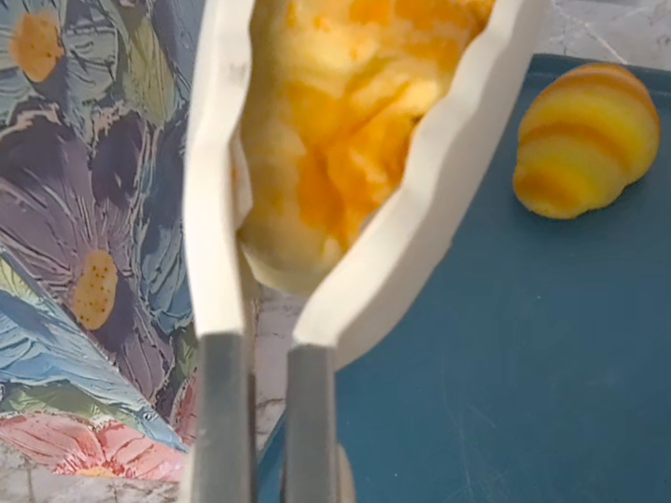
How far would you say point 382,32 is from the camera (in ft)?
0.38

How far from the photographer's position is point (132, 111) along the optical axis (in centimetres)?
23.0

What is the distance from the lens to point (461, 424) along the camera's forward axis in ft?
1.01

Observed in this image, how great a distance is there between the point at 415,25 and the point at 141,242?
15.3 centimetres

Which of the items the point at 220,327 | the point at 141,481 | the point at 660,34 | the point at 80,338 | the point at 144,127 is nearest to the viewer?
the point at 220,327

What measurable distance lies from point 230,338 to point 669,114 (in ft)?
1.28

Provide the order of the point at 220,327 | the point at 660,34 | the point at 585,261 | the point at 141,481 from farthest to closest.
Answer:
the point at 660,34 → the point at 585,261 → the point at 141,481 → the point at 220,327

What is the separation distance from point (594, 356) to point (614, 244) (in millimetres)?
66

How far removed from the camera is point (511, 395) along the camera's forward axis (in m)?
0.31

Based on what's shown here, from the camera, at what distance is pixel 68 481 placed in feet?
1.09

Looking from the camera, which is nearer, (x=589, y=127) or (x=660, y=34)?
(x=589, y=127)

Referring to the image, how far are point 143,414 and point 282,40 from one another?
192 mm

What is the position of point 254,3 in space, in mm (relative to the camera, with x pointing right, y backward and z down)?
(-15, -118, -39)

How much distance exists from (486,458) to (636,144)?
173 mm

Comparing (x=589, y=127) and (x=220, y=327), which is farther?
(x=589, y=127)

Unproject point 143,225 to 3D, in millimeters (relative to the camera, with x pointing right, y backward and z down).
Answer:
(-75, -240, -8)

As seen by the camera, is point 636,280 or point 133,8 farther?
point 636,280

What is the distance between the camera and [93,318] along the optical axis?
210 mm

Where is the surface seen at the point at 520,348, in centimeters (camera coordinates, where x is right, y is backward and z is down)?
(9.2, -32.8, 4.8)

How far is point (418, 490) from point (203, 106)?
23.3 cm

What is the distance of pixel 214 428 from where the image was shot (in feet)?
0.25

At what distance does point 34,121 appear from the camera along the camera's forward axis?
184 millimetres

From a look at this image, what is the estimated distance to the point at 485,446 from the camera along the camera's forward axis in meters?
0.30
